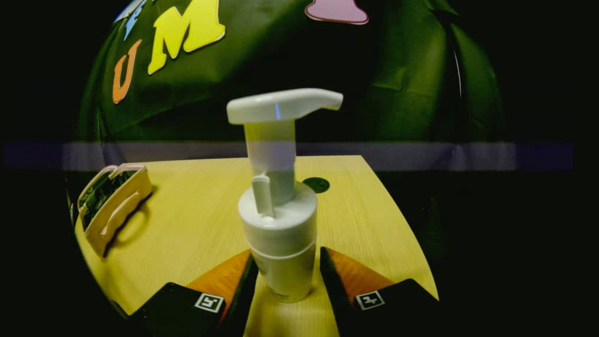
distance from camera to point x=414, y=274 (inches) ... 8
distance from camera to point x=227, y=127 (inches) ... 23
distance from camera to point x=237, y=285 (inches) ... 4
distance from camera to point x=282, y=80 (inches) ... 20
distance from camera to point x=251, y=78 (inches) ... 20
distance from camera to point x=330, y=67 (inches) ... 19
